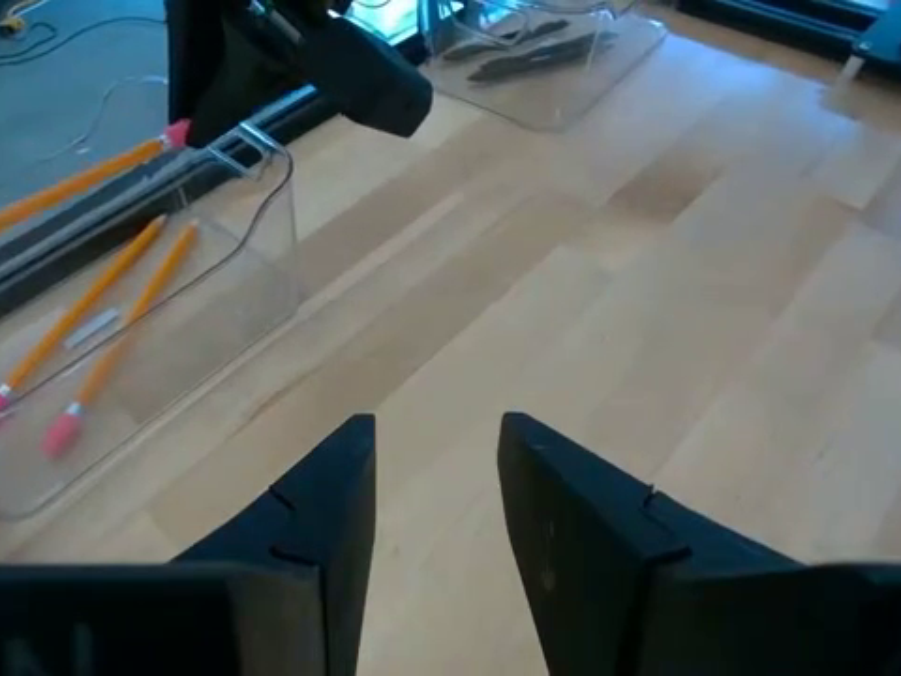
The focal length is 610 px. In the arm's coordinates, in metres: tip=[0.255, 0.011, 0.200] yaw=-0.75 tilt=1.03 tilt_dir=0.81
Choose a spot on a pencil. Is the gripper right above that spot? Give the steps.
Pencil: at (66, 429)
Where the gripper would land: below the picture
Error right in the picture: about -0.193 m
Error up in the picture: about 0.133 m
Picture right, in the arm's axes = (cos(yaw), sin(yaw)) = (cos(-0.75), sin(-0.75)) = (0.732, -0.682)
Picture up, in the arm's axes = (-sin(yaw), cos(yaw)) = (0.682, 0.732)
Move = error right * picture right + error up * picture up = -0.193 * (0.732, -0.682) + 0.133 * (0.682, 0.732) = (-0.051, 0.229) m
Goal = tip + move = (0.255, 0.011) + (-0.051, 0.229) = (0.204, 0.240) m
Distance to move = sqrt((-0.051)^2 + 0.229^2) = 0.235 m
Lined up (within 0.02 m)? 0.235 >= 0.02, so no
